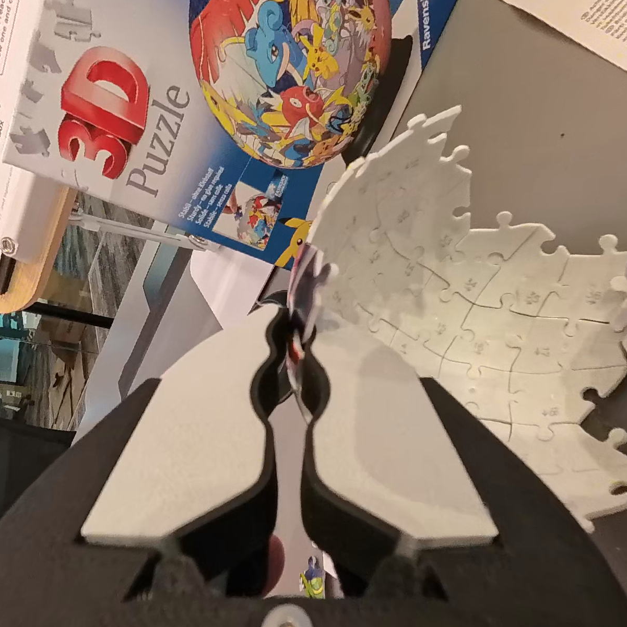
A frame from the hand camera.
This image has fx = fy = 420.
Point (588,349) — depth? 6.3 inches
Point (330,472) — depth? 2.8 inches
Point (288,15) — depth? 8.7 inches
Point (510,486) — depth? 2.8 inches
Point (365,511) — depth? 2.5 inches
Point (263,430) — depth? 3.1 inches
